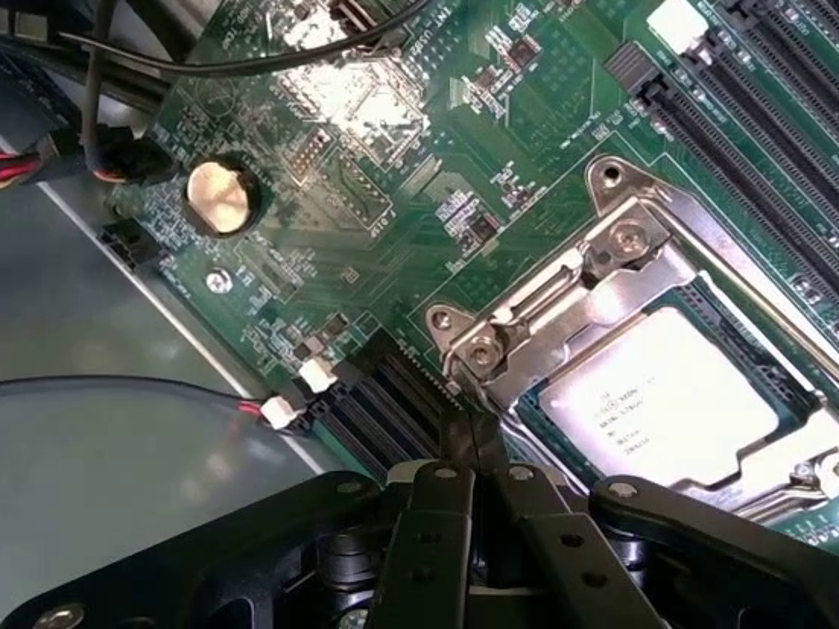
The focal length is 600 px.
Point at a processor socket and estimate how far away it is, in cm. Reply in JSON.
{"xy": [658, 407], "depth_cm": 14.1}
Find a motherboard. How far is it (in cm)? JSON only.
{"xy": [595, 204], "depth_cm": 13.6}
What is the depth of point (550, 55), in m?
0.129
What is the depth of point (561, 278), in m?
0.139
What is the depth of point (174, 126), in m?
0.169
